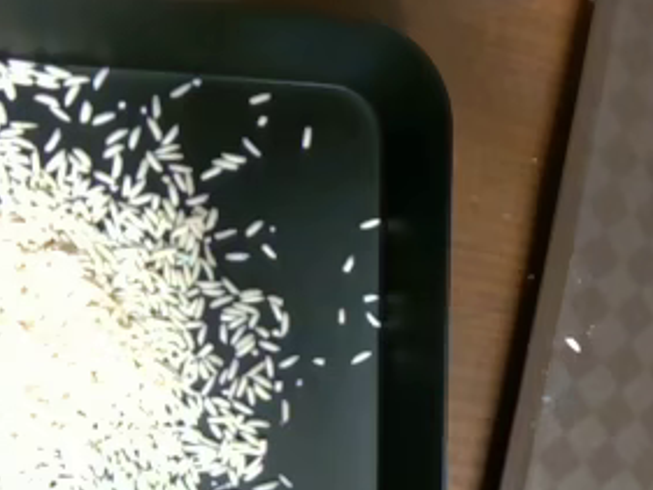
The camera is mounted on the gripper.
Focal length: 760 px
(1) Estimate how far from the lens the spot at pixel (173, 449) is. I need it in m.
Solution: Roughly 0.229 m.
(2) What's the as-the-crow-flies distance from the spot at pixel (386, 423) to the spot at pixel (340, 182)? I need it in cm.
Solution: Estimated: 7.6 cm.
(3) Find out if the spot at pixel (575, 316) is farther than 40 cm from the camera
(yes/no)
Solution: no
